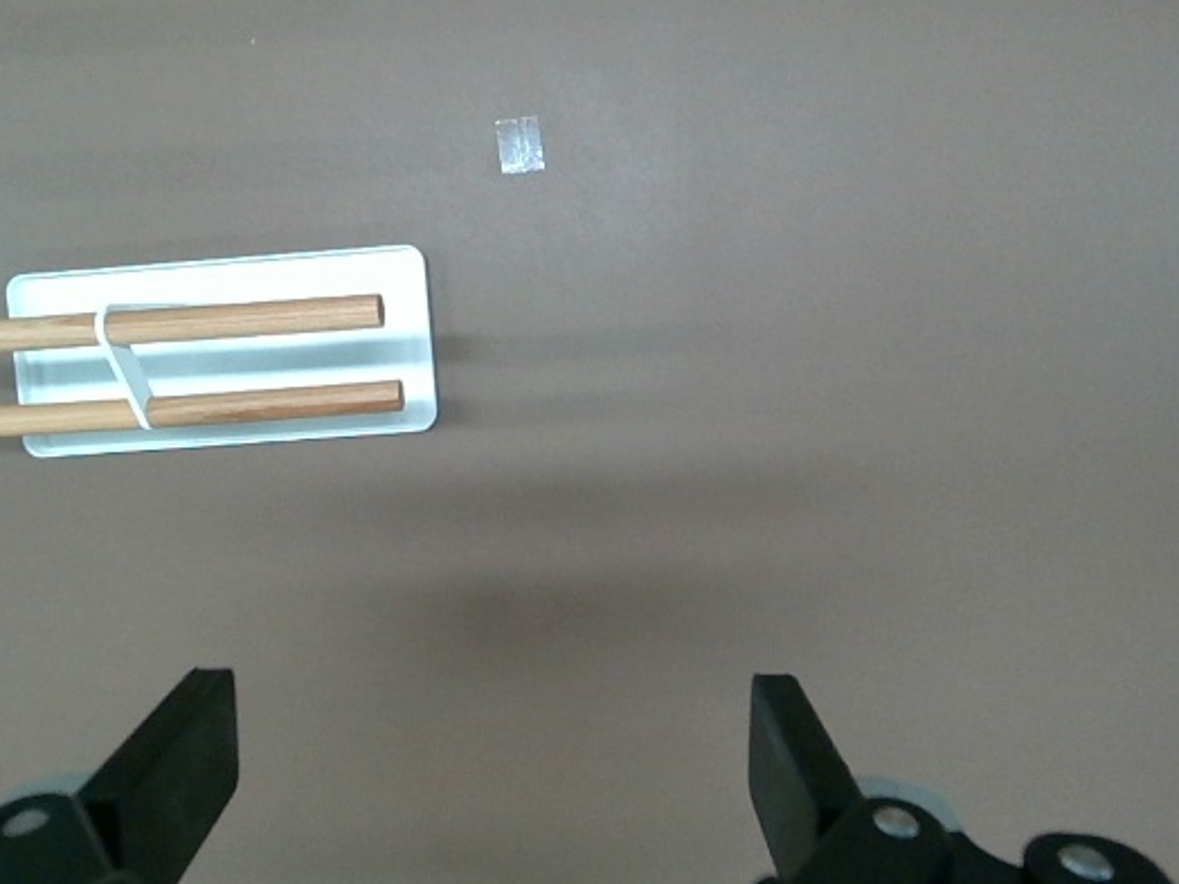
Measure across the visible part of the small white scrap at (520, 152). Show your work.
Physical size ≈ 3.3 cm
Opposite edges: (516, 117), (523, 175)
Size in the image = sqrt((523 - 516)^2 + (175 - 117)^2) = 58 px
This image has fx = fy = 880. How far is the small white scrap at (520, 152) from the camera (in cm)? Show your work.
Depth = focal length * physical size / size in the image = 880 * 3.3 / 58 = 50.1 cm
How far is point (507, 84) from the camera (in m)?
0.487
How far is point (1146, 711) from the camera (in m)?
0.508
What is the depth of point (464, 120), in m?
0.489
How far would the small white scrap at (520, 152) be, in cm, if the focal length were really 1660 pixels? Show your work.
Depth = focal length * physical size / size in the image = 1660 * 3.3 / 58 = 94.4 cm
